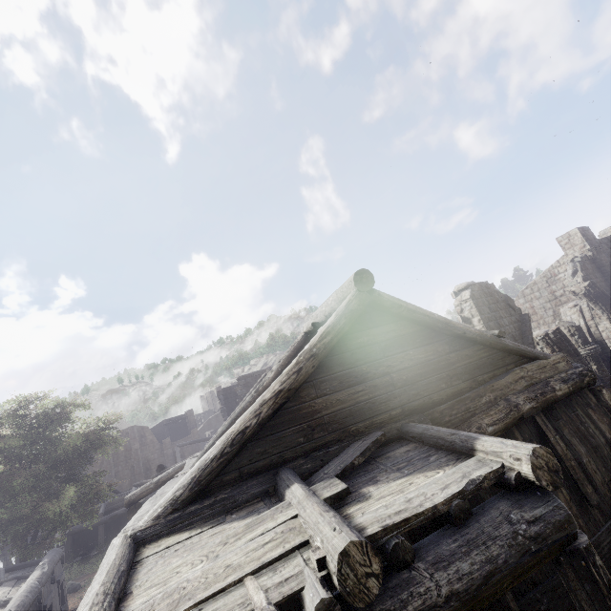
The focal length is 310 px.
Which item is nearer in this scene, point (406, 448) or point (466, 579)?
point (466, 579)

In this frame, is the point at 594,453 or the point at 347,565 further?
the point at 594,453

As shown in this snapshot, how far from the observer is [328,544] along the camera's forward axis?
2.70 metres

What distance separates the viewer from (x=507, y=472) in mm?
3352

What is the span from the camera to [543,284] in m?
21.6

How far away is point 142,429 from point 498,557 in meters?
65.6

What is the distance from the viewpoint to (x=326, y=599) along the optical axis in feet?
7.64

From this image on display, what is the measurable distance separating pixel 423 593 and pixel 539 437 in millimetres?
4861

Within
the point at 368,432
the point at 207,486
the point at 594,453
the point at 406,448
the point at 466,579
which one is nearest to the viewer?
the point at 466,579

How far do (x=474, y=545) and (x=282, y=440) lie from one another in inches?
111

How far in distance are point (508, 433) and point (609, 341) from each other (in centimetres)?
1994

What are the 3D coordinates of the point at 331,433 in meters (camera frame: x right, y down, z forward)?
(0.44, 2.15, 5.12)

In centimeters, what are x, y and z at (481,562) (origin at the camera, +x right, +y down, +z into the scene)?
(157, 229, 272)

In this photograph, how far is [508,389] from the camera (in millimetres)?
6168

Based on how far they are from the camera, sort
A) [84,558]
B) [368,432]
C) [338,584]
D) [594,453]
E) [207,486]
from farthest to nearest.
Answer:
[84,558] → [594,453] → [368,432] → [207,486] → [338,584]

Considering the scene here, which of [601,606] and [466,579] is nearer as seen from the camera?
[466,579]

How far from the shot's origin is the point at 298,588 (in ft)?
8.26

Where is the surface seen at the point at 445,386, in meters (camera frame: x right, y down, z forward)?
(2.74, 1.58, 5.98)

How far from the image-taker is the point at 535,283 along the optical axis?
72.4 ft

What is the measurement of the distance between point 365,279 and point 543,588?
5.62m

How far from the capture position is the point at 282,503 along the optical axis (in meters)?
3.78

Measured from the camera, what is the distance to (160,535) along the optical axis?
3943 mm

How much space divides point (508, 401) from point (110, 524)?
35.9 m
